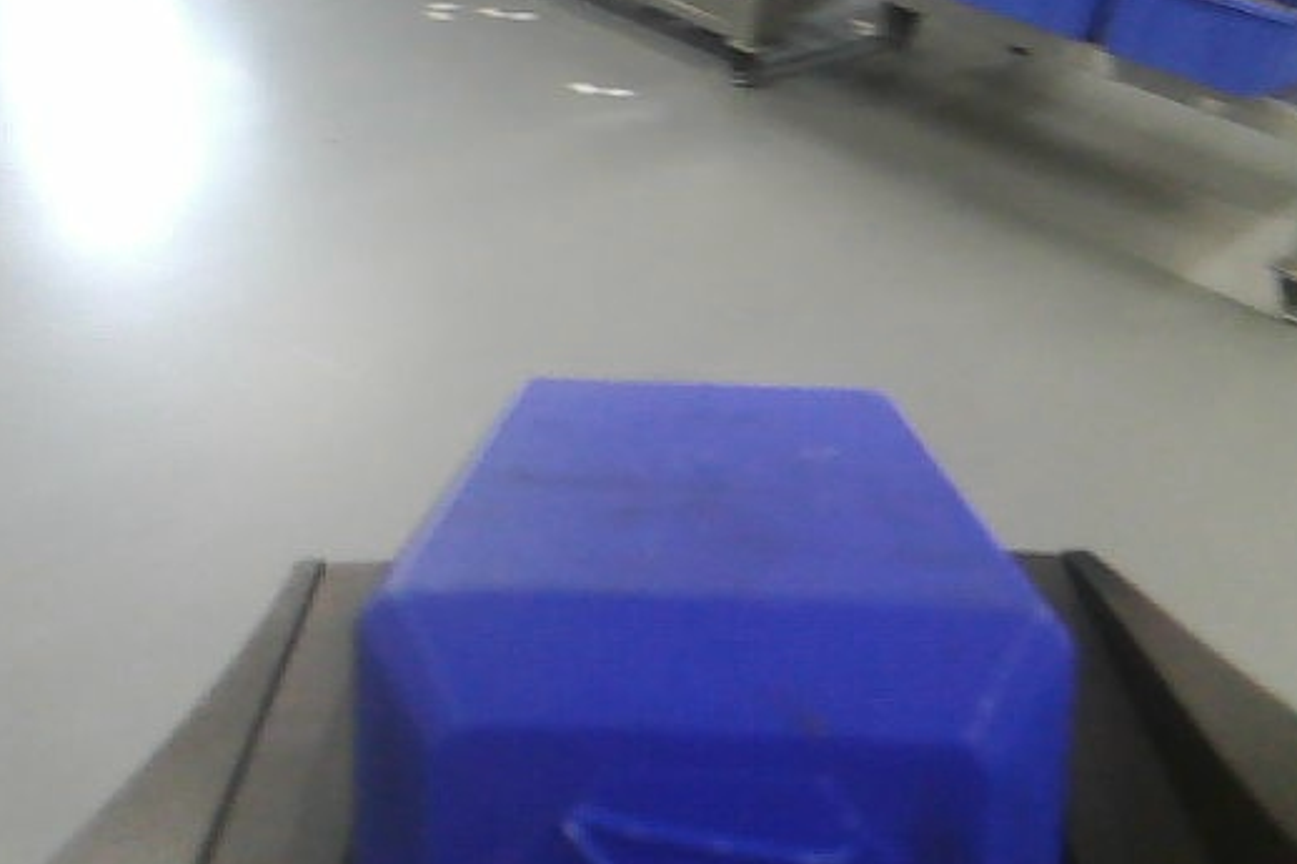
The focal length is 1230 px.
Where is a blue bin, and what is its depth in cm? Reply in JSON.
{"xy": [712, 674], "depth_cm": 7.5}
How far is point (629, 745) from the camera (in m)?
0.072
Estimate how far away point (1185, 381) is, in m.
2.105
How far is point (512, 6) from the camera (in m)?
3.474
